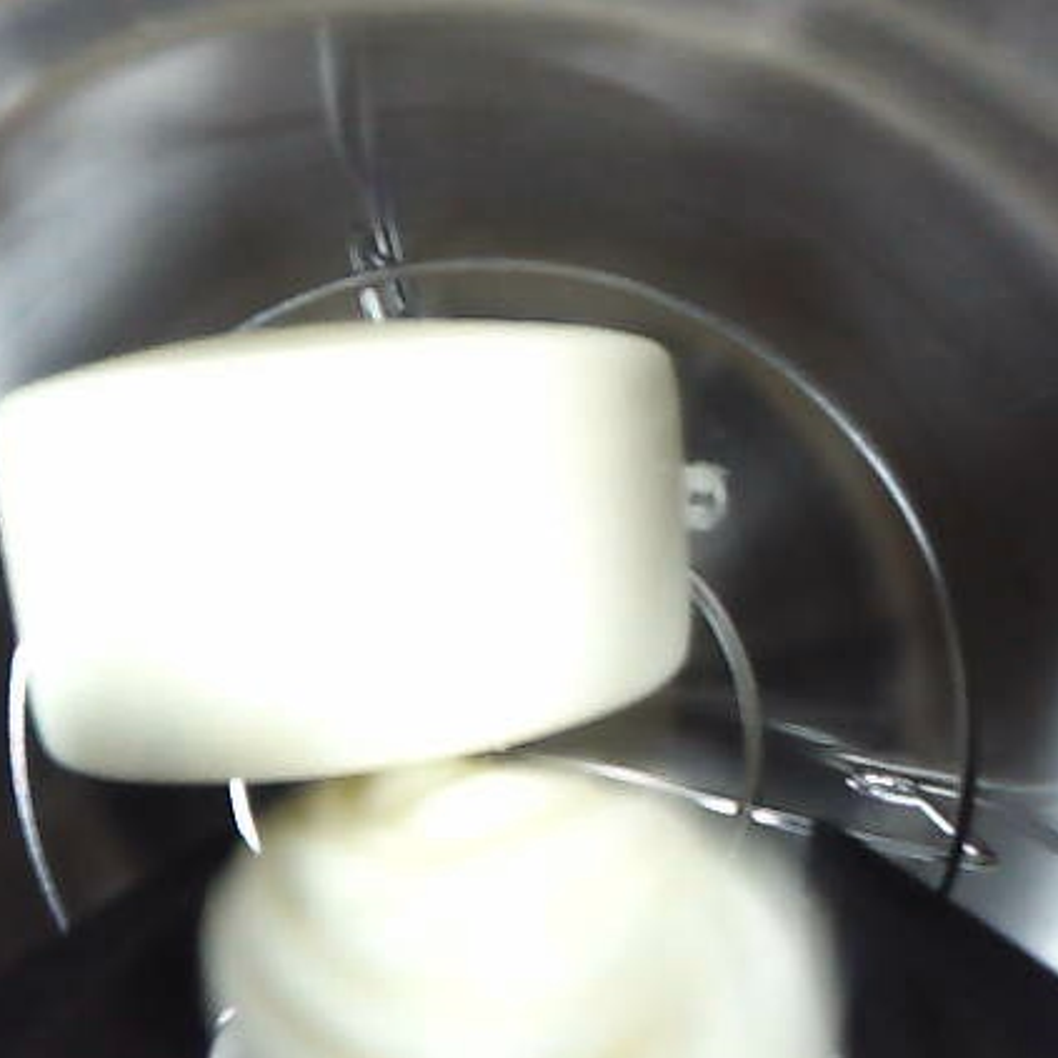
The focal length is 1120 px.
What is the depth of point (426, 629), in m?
0.085
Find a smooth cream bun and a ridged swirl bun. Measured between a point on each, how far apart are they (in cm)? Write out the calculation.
Smooth cream bun: pixel (333, 551), depth ≈ 8.4 cm
Ridged swirl bun: pixel (518, 1001), depth ≈ 9.9 cm
Offset in the image plane ≈ 4.1 cm
Depth offset = 9.9 - 8.4 = 1.5 cm
Distance = √(offset in the image plane² + depth offset²) = √(4.1² + 1.5²) = 4.4 cm
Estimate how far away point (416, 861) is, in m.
0.104
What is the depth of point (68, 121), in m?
0.156
